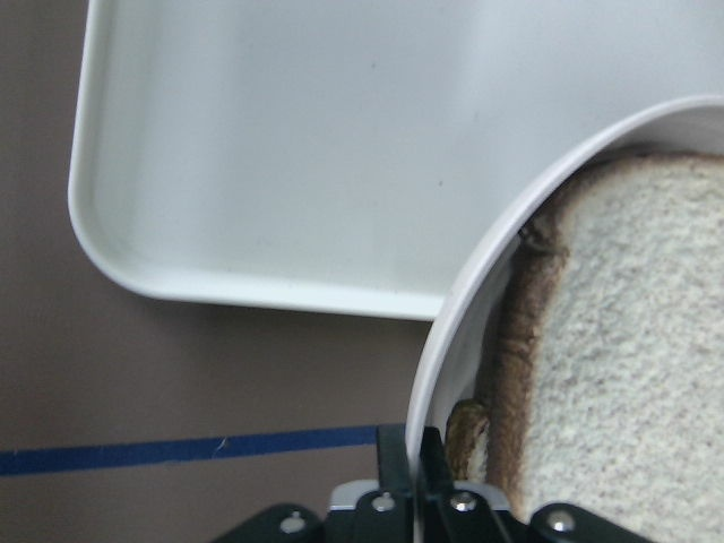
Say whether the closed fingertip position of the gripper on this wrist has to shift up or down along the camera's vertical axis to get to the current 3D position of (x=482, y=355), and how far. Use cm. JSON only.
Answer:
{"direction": "up", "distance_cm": 3.0}

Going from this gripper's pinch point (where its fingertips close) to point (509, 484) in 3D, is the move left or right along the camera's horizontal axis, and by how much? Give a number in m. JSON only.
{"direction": "right", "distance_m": 0.033}

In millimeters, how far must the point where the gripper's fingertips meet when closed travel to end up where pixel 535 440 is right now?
42

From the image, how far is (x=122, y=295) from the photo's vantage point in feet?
0.61

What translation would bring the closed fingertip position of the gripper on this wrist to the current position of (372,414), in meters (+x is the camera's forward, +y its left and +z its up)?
(0.081, 0.009, -0.008)

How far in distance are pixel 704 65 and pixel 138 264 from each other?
29.5cm

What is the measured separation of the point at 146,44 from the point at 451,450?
163mm

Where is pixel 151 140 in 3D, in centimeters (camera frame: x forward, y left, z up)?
(17.6, 7.2, 4.5)

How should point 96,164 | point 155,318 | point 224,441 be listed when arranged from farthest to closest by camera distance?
point 224,441, point 155,318, point 96,164

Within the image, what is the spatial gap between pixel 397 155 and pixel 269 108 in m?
0.06

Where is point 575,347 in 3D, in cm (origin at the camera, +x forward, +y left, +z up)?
(16.9, -6.8, -2.4)

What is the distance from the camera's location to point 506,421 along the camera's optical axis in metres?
0.16

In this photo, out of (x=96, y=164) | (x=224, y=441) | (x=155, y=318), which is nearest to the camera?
(x=96, y=164)

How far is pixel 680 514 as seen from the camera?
0.17 m

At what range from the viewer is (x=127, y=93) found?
170 mm

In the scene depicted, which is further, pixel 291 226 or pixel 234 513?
pixel 234 513

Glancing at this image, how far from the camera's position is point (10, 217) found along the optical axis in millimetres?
167

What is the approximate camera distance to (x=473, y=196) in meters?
0.23

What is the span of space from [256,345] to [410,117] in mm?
112

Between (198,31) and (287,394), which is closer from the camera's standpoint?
(198,31)

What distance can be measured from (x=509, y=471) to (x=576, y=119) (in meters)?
0.17

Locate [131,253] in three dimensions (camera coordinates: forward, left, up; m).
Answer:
(0.182, 0.081, 0.007)

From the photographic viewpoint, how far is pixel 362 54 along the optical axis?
0.654 feet

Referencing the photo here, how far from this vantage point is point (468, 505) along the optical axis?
0.11 meters

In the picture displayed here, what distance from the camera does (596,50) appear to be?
245 millimetres

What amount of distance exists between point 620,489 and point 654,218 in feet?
0.29

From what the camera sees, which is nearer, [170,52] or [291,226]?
[170,52]
